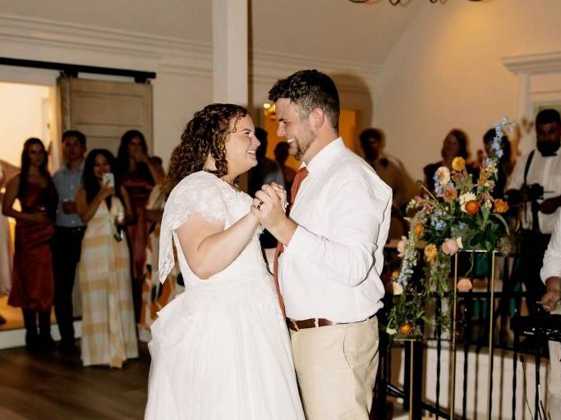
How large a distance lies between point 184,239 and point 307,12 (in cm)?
539

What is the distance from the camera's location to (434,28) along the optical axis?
801 centimetres

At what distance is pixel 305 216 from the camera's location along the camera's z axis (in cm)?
225

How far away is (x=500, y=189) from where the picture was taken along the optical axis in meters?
5.70

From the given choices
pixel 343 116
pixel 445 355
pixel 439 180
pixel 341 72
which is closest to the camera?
pixel 439 180

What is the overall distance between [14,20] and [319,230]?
14.0 ft

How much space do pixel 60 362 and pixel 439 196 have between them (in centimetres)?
328

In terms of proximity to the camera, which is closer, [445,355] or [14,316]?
[445,355]

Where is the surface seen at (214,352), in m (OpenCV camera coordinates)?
(-0.22, 0.47, 2.23)

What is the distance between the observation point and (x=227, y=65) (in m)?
5.08

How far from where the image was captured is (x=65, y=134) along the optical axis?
5664 millimetres

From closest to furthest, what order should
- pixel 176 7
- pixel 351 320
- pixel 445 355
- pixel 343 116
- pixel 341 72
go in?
pixel 351 320 → pixel 445 355 → pixel 176 7 → pixel 341 72 → pixel 343 116

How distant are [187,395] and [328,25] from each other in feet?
19.2

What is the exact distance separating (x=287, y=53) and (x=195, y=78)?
117cm

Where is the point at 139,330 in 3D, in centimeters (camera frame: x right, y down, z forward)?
(-124, 107, 594)

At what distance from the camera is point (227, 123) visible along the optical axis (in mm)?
2313

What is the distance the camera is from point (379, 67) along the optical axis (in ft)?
28.1

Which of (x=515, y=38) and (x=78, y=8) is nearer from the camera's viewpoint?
(x=78, y=8)

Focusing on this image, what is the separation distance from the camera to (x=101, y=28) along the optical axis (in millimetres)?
5943

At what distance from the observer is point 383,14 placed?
25.4ft

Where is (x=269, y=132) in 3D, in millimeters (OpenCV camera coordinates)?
(-191, -1289, 11218)

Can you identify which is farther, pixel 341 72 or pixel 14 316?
pixel 341 72

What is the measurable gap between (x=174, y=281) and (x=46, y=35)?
7.71 ft
